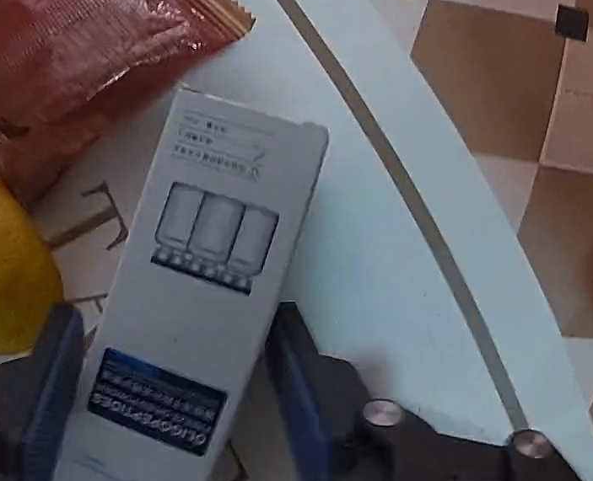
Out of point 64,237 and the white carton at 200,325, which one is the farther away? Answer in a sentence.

Point 64,237 is further.

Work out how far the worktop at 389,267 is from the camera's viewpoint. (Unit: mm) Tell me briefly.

Estimated at 138 millimeters.

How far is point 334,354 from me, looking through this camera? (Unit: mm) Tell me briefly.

Estimated at 136 millimeters.

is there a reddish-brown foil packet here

yes

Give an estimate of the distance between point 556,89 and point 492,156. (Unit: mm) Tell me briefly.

Around 33 millimeters.

